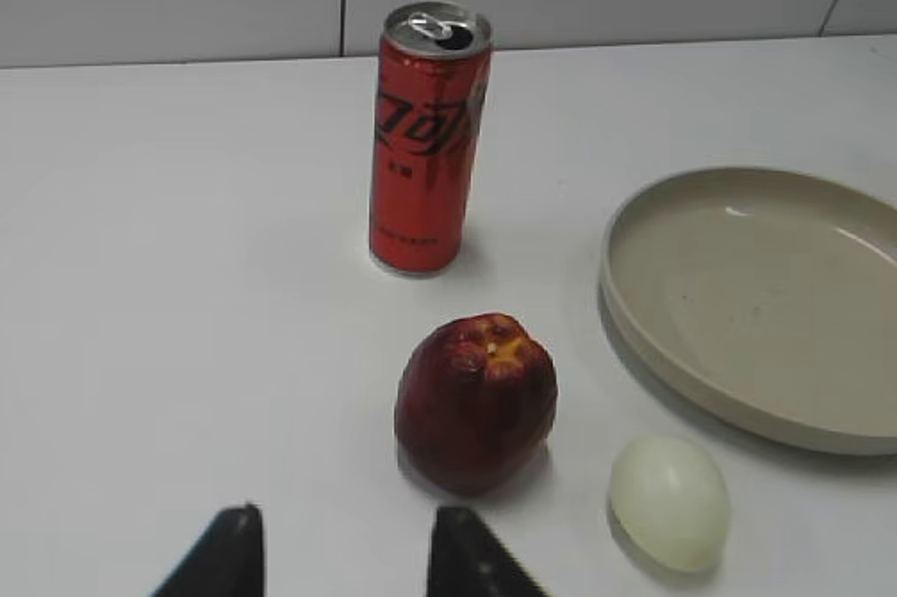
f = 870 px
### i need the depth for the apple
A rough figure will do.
Approximately 34 centimeters.

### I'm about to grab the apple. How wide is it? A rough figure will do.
Approximately 7 centimeters.

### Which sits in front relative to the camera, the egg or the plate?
The egg.

